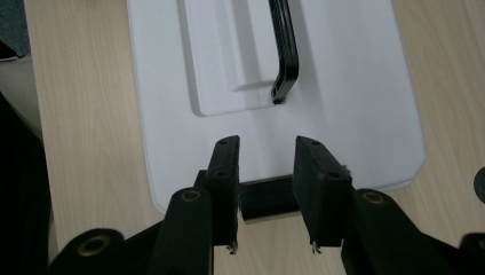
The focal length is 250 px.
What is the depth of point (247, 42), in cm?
16.1
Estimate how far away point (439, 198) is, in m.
0.293
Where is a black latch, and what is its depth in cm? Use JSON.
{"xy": [267, 198], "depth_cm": 14.9}
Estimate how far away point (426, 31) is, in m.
0.313
